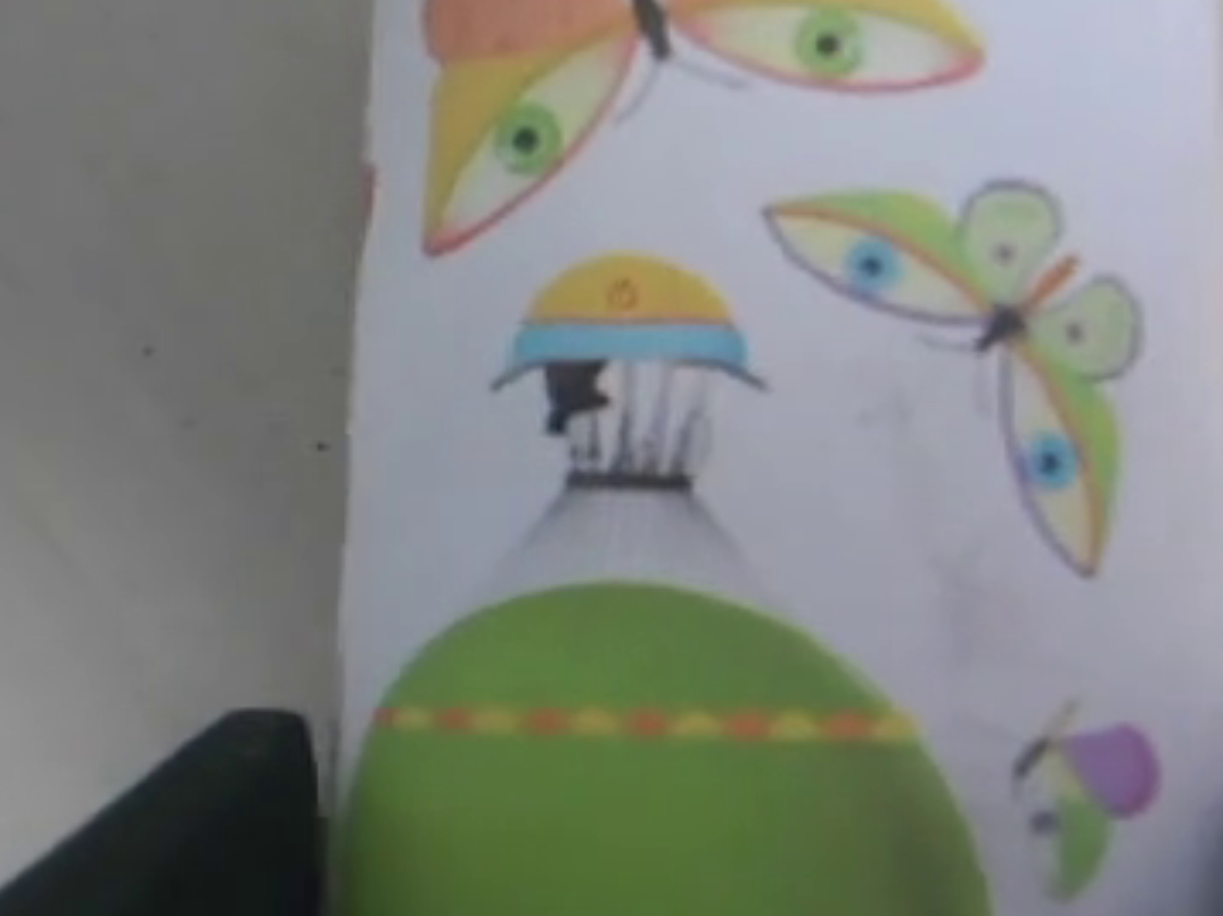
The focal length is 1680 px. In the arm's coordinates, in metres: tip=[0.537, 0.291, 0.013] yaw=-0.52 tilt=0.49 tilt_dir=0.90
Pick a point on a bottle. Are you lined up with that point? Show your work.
Bottle: at (784, 299)
Going straight down, the gripper lands at: (798, 843)
Offset right in the image ≈ -0.003 m
Offset up in the image ≈ 0.036 m
Image right, in the arm's axes = (cos(yaw), sin(yaw)) = (cos(-0.52), sin(-0.52)) = (0.868, -0.497)
Image up, in the arm's axes = (-sin(yaw), cos(yaw)) = (0.497, 0.868)
Move = offset right × image right + offset up × image up = -0.003 × (0.868, -0.497) + 0.036 × (0.497, 0.868) = (0.015, 0.033) m
New position = tip + move = (0.537, 0.291) + (0.015, 0.033) = (0.552, 0.324) m
Distance to move = √(0.015² + 0.033²) = 0.036 m
Lined up (within 0.02 m)? 0.036 ≥ 0.02, so no
